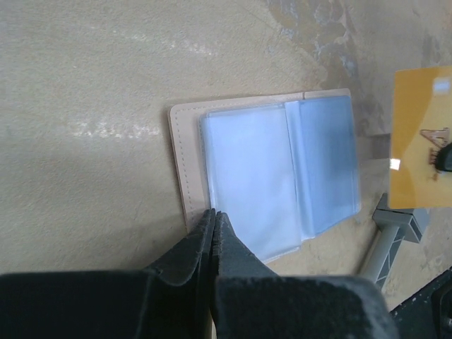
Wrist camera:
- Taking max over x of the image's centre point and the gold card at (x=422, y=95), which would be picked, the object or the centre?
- the object
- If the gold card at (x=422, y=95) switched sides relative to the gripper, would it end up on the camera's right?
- no
